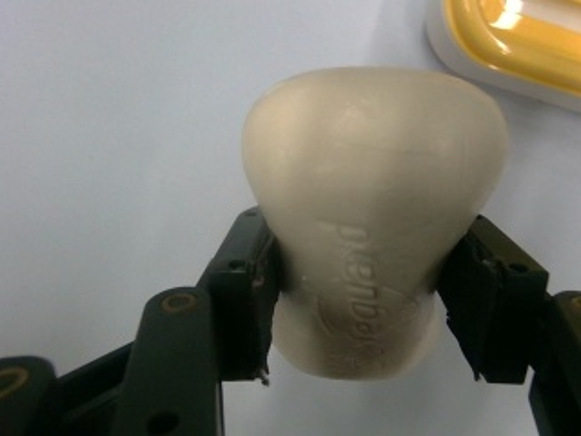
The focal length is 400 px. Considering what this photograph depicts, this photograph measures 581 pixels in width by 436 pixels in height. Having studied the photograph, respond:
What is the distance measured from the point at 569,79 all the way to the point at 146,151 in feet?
0.488

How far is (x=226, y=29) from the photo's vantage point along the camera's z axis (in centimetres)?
14.7

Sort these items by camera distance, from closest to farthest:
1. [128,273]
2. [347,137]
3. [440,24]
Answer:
1. [347,137]
2. [440,24]
3. [128,273]

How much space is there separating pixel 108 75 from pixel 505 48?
137mm

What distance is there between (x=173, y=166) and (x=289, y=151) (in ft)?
0.350

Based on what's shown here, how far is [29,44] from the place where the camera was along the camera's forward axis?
0.149 m

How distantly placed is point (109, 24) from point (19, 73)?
3.8 centimetres

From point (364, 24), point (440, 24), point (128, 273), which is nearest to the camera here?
point (440, 24)

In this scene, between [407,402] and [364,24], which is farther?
[407,402]

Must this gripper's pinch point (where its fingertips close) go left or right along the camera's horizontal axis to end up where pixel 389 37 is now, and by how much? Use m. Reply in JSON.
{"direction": "right", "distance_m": 0.021}

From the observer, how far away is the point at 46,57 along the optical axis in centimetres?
15.0

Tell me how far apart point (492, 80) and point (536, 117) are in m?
0.035

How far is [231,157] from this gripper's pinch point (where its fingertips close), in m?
0.068

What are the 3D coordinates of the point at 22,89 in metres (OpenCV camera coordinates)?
(-0.099, -0.047, 0.152)

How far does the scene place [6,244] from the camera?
0.165 metres

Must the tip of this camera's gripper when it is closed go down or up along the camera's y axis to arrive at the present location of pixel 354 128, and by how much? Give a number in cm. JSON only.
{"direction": "up", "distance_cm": 2.2}

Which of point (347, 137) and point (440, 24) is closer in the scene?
point (347, 137)

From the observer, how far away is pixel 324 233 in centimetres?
6.4

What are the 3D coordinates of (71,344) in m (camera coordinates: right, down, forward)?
(-0.093, 0.054, 0.173)

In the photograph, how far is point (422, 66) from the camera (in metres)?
0.148

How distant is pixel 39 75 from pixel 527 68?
0.169 m

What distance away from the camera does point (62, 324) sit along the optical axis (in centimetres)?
17.2

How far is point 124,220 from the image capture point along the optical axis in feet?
0.532

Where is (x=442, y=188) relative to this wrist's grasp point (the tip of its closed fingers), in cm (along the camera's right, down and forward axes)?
(0.6, -1.3, -5.2)

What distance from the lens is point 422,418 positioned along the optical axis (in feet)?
0.590

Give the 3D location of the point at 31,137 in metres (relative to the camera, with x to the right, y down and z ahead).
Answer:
(-0.098, -0.031, 0.156)

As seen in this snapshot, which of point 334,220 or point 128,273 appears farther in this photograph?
point 128,273
